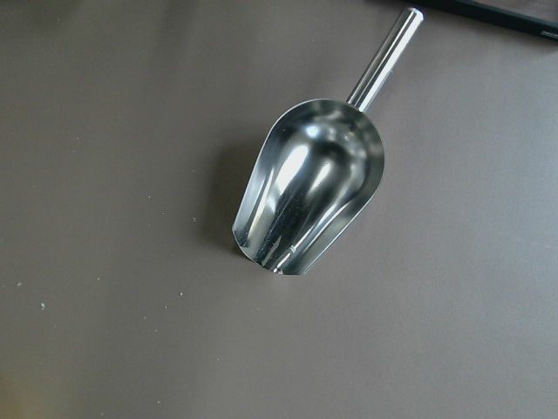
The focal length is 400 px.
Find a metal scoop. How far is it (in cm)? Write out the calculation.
Location: (318, 169)
Edges: (285, 113), (383, 158)
Span in pixels = √((383 - 285)² + (158 - 113)²) = 108 px
Real span ≈ 8.6 cm
Depth = focal length · real span / span in pixels = 400 · 8.6 / 108 = 31.9 cm
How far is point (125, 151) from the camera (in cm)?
35.6
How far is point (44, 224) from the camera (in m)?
0.34
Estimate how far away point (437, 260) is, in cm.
35.5
